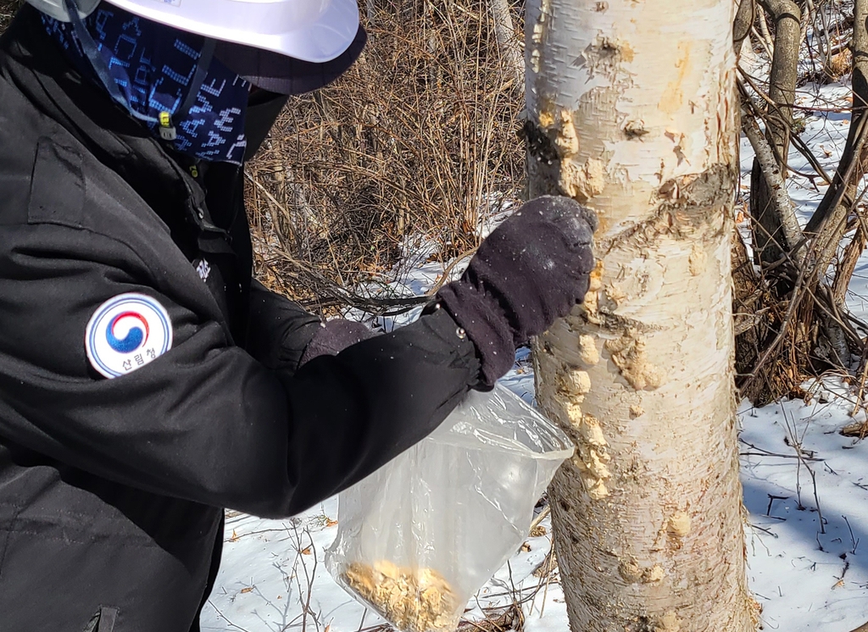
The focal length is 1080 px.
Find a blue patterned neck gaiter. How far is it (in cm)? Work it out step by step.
Position in the image: (163, 80)
Opposite edges: (42, 14), (246, 140)
Apparent size = √((246 − 42)² + (140 − 14)²) = 240 px
Real size ≈ 20.4 cm
Distance = focal length × real size / apparent size = 1080 × 20.4 / 240 = 91.8 cm
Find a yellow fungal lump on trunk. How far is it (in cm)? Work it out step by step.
Position in the image: (591, 454)
Opposite edges: (577, 407), (599, 498)
Apparent size = √((599 − 577)² + (498 − 407)²) = 94 px
Real size ≈ 9.4 cm
Distance = focal length × real size / apparent size = 1080 × 9.4 / 94 = 108.0 cm
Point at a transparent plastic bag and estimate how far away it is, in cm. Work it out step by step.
Position in the image: (445, 512)
Opposite edges: (362, 601), (537, 413)
Apparent size = √((537 − 362)² + (601 − 413)²) = 257 px
Real size ≈ 27.0 cm
Distance = focal length × real size / apparent size = 1080 × 27.0 / 257 = 113.5 cm
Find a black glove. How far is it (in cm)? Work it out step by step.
Position in the image: (522, 279)
Opposite edges: (475, 345), (578, 205)
Apparent size = √((578 − 475)² + (345 − 205)²) = 174 px
Real size ≈ 15.1 cm
Distance = focal length × real size / apparent size = 1080 × 15.1 / 174 = 93.7 cm
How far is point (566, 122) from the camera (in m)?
0.957
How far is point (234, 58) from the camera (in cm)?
96.1
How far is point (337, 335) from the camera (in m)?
1.194
